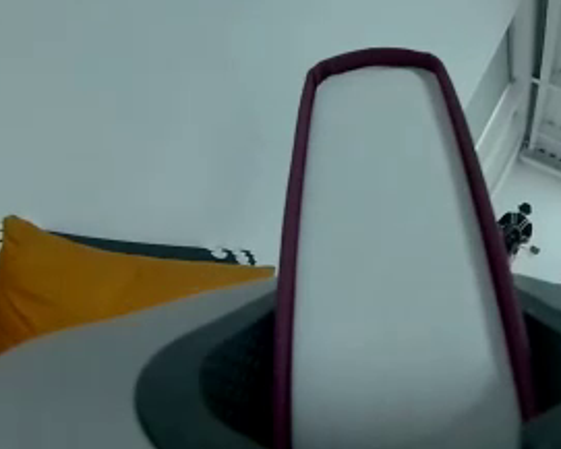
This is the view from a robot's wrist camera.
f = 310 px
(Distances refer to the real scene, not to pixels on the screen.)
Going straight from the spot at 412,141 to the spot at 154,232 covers 67.1 cm.
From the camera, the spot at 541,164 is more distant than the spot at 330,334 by 395.9 cm.
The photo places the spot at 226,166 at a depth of 70.3 cm.
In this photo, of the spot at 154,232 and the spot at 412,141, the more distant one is the spot at 154,232.
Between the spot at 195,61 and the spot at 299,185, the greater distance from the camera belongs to the spot at 195,61.
